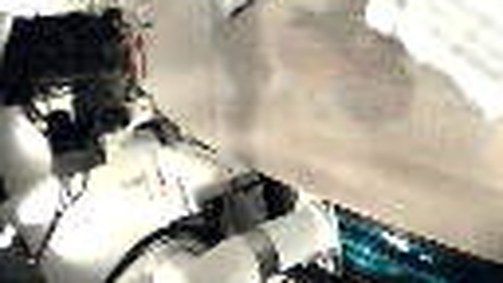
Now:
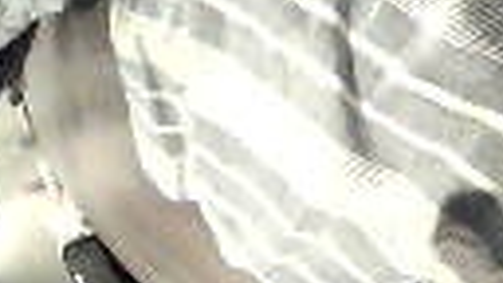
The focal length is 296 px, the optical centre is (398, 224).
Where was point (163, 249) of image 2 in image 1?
[340, 122]
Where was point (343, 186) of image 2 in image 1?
out of view
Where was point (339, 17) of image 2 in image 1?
out of view
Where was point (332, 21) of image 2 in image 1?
out of view
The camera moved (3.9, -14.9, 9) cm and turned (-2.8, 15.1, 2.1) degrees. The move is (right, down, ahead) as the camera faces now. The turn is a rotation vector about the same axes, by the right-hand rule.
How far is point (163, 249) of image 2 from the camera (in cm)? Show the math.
Same point in image 1: (340, 122)
Lens distortion: too large to triangulate
Depth by eye ~ 20.1 cm
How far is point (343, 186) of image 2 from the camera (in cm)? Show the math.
Same point in image 1: out of view, so can't triangulate
Depth by eye ~ 8.6 cm
